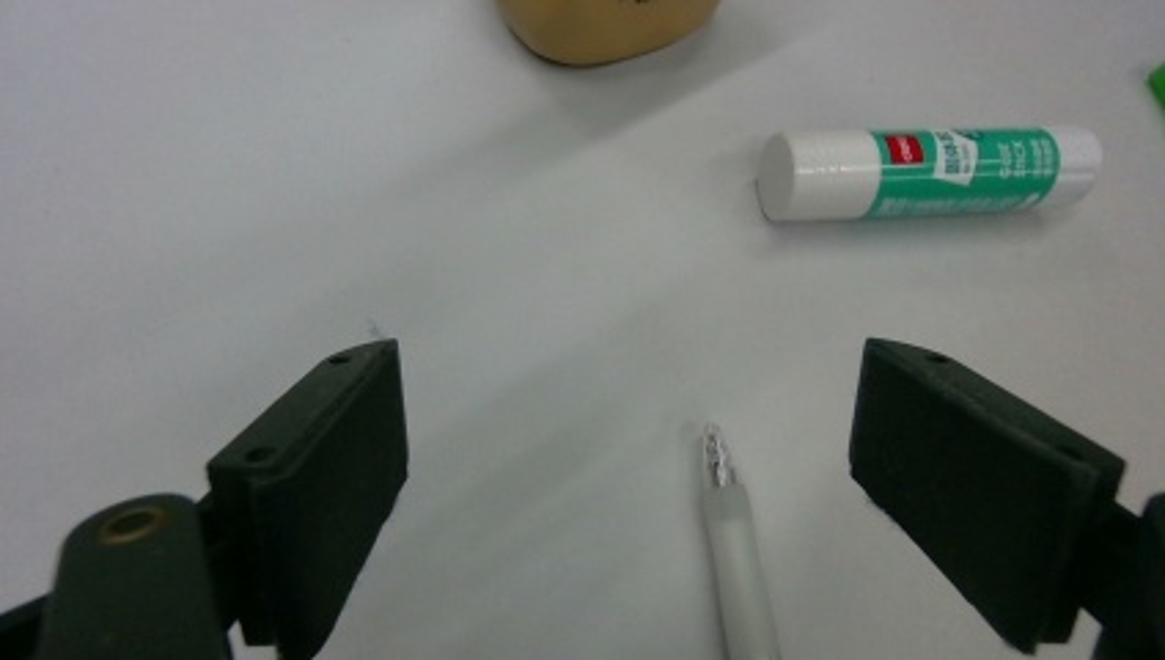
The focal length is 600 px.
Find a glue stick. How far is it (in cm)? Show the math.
Position in the image: (839, 174)
Endpoints: (759, 176), (1097, 171)
Size in pixels = sqrt((1097 - 759)^2 + (176 - 171)^2) = 338 px
Real size ≈ 9.9 cm
Distance from the camera = focal length * real size / size in pixels = 600 * 9.9 / 338 = 17.6 cm
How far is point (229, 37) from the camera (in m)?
0.195
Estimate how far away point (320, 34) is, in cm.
19.9
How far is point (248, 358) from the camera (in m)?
0.158
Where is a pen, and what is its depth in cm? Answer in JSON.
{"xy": [745, 611], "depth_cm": 14.3}
